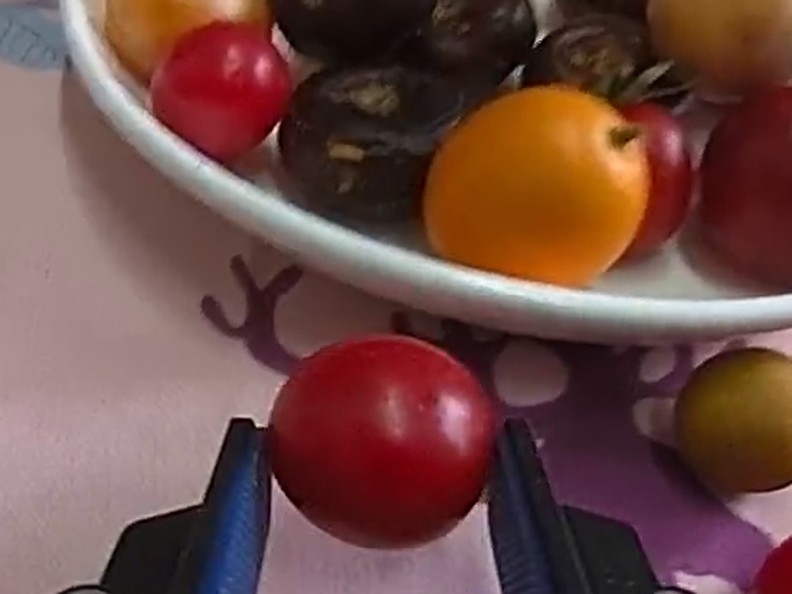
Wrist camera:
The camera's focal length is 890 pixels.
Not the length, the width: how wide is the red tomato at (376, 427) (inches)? 1.2 inches
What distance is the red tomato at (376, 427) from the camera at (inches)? 4.4 inches
